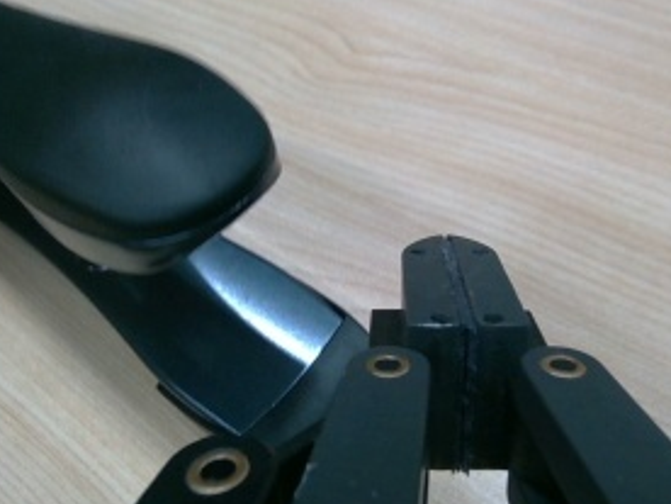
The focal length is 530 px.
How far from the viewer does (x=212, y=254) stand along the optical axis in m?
0.179

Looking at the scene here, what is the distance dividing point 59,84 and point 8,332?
13.4 cm

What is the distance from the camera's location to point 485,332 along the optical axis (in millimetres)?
70

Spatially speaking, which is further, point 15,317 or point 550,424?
point 15,317

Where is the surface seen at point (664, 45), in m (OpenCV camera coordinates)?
(0.152, -0.096, 0.225)

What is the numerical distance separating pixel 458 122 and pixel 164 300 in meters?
0.133

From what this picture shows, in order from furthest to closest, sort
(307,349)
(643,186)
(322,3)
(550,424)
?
(322,3) > (643,186) > (307,349) > (550,424)

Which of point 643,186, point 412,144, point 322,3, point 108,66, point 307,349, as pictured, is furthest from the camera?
point 322,3

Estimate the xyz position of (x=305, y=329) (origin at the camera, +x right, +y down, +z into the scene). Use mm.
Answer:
(-8, 23, 156)

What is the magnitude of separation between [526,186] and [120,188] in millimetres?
154

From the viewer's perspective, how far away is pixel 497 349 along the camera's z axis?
0.231ft

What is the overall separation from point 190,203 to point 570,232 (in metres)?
0.144

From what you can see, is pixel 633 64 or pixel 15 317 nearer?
pixel 15 317

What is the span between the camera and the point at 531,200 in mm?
187

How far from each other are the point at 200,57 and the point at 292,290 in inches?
6.38

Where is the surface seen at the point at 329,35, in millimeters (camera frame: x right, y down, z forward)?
(-2, -109, 268)

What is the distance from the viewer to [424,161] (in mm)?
207

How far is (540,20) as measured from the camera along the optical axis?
24.9cm

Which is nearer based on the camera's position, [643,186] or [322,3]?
[643,186]

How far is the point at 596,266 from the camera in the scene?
16.7 cm

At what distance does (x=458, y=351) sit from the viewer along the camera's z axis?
7.1cm

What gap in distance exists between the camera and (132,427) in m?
0.164

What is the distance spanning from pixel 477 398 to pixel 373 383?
17mm
